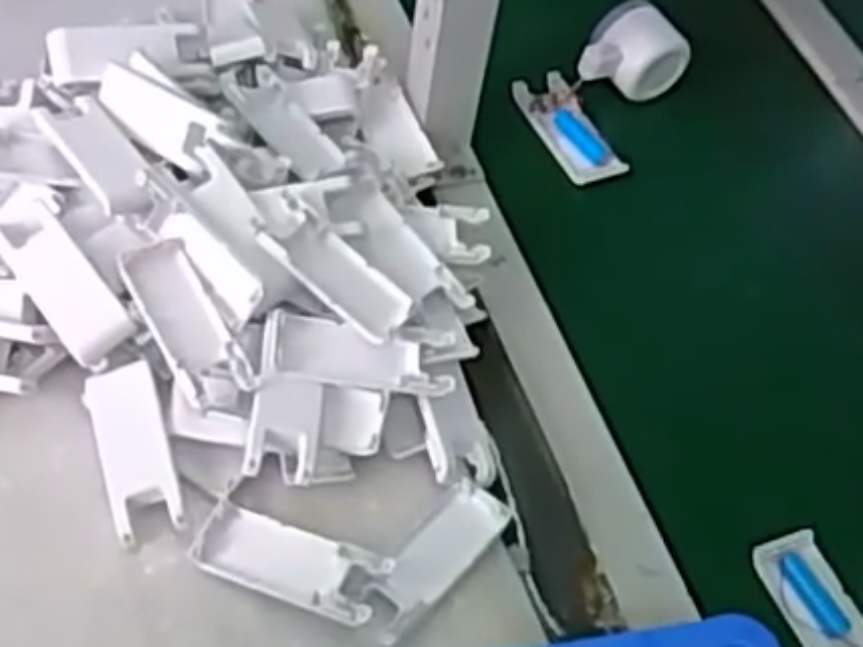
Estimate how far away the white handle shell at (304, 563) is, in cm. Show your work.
Edge pixels: (193, 541), (373, 609)
Physical span ~ 10.1 cm
Span in the image = sqrt((373 - 193)**2 + (609 - 541)**2) = 192 px
Focal length ~ 1200 px
Distance = focal length * physical span / span in the image = 1200 * 10.1 / 192 = 63.1 cm
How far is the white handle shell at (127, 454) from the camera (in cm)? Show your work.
Edge pixels: (89, 376), (133, 546)
Physical span ~ 9.6 cm
Span in the image = sqrt((133 - 89)**2 + (546 - 376)**2) = 176 px
Distance = focal length * physical span / span in the image = 1200 * 9.6 / 176 = 65.5 cm
